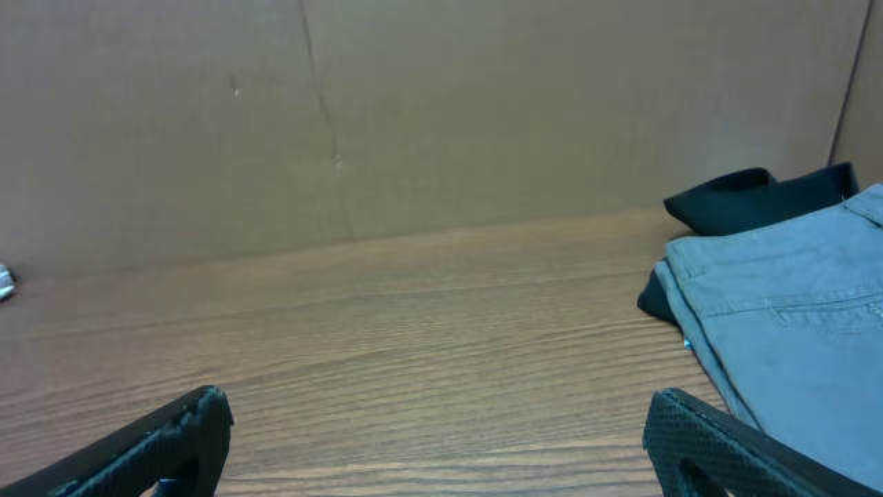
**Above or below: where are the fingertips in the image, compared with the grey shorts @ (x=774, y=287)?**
Below.

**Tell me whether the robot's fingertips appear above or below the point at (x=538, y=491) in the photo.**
Above.

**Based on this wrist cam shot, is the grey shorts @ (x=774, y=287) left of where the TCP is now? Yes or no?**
No.

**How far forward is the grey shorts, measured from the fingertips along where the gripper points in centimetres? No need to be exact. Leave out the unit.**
24

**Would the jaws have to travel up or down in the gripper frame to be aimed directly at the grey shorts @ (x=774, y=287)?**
down

